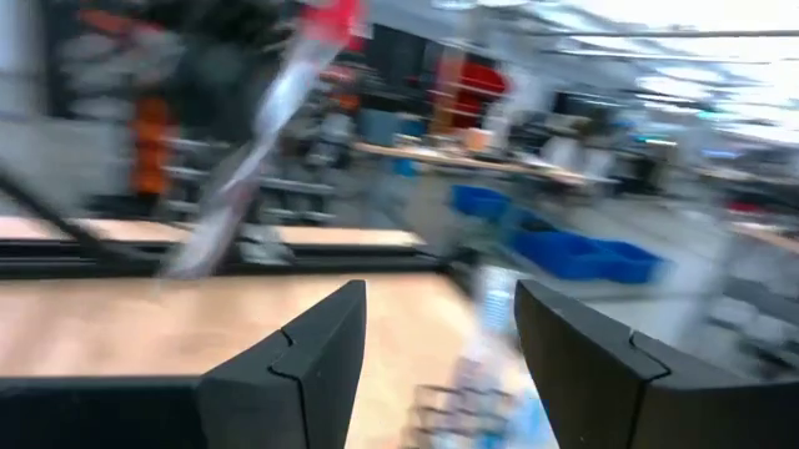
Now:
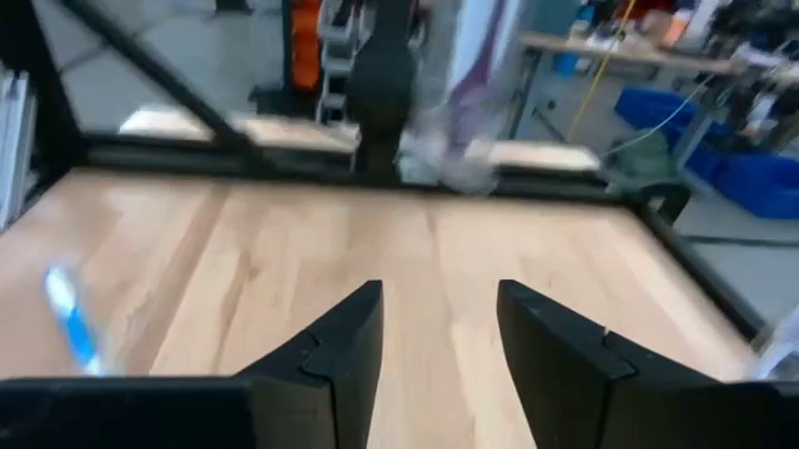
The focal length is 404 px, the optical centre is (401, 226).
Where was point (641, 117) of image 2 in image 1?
[468, 207]
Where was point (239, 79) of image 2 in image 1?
[65, 184]
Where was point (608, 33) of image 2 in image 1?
[429, 143]
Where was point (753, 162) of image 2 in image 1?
[551, 238]
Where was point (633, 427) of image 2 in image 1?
on the gripper
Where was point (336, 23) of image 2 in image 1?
[183, 133]
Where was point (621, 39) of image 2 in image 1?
[439, 147]
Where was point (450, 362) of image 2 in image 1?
hidden
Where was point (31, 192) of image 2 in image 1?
out of view
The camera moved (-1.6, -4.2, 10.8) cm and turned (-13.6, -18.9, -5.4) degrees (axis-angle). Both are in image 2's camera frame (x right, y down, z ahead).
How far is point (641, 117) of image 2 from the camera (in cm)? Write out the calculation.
In image 1: (468, 207)
Lens distortion: small
With the camera's turn undone = (468, 207) rotated by (13.6, 18.9, 5.4) degrees = (632, 113)
Shift in x = 632 - 641 = -9 px, too small to triangulate
Estimated depth ~ 311.6 cm
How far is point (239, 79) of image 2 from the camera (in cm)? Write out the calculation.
In image 1: (65, 184)
Lens distortion: small
With the camera's turn undone = (65, 184) rotated by (13.6, 18.9, 5.4) degrees = (244, 77)
Shift in x = 244 - 239 = 5 px, too small to triangulate
Estimated depth ~ 280.5 cm
